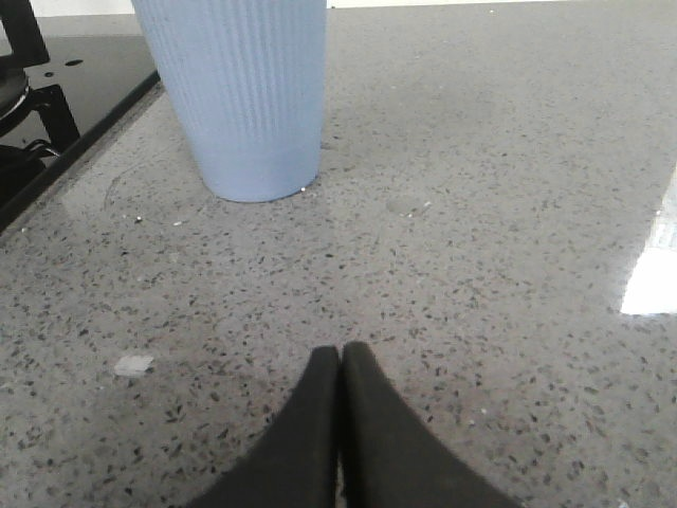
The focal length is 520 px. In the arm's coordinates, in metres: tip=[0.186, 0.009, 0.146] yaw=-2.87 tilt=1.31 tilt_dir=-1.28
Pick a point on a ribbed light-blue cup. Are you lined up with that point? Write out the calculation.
Ribbed light-blue cup: pixel (243, 95)
Spot straight below the gripper: (354, 458)
Gap right in the picture ≈ -0.034 m
Gap up in the picture ≈ 0.116 m
Picture right, in the arm's axes = (cos(yaw), sin(yaw)) = (cos(-2.87), sin(-2.87)) = (-0.963, -0.268)
Picture up, in the arm's axes = (-sin(yaw), cos(yaw)) = (0.268, -0.963)
Move = gap right × picture right + gap up × picture up = -0.034 × (-0.963, -0.268) + 0.116 × (0.268, -0.963) = (0.064, -0.103) m
Target = tip + move = (0.186, 0.009) + (0.064, -0.103) = (0.250, -0.094) m
Length of the move = √(0.064² + (-0.103)²) = 0.121 m
Lined up (within 0.02 m)? 0.121 ≥ 0.02, so no
